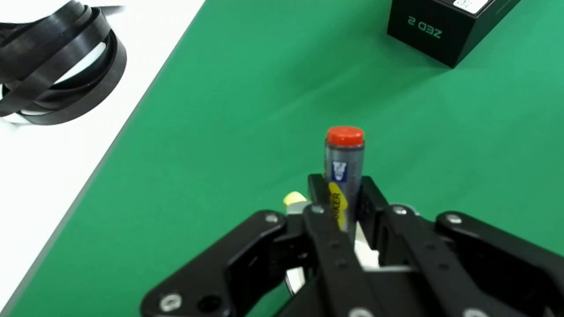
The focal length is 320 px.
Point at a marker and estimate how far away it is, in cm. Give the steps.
Position in the image: (345, 137)
Edge pixels: (327, 183), (360, 184)
Size in pixels = √((360 - 327)² + (184 - 183)²) = 33 px
True size ≈ 1.6 cm
Distance from the camera = focal length · true size / size in pixels = 320 · 1.6 / 33 = 15.5 cm
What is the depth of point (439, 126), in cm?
36.3
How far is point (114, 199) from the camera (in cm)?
39.9
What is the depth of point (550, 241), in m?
0.29
